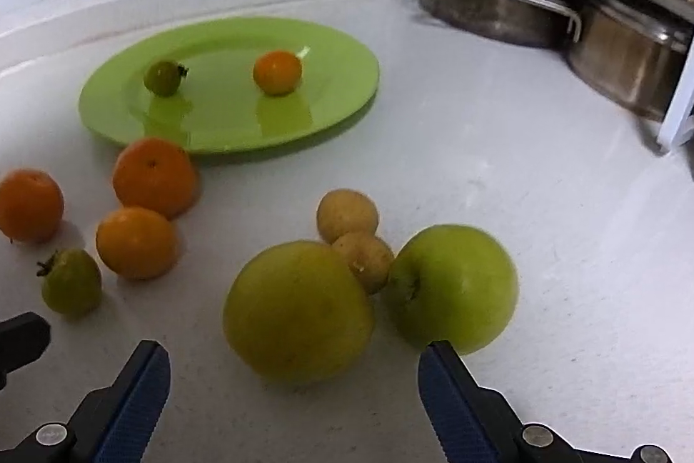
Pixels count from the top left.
### Turning the photo upside down by spinning it 180 degrees, on which side would the small green fruit seen at [71, 278] appear, right or left?
right

### Starting at the middle of the photo, does the path to the small green fruit seen at [71, 278] head away from or towards the right border?
away from

### If a scanner bar swept this photo starting at its right side, which would it pass over later, the large yellow-green round fruit seen at [297, 314] or the green apple seen at [452, 284]?
the large yellow-green round fruit

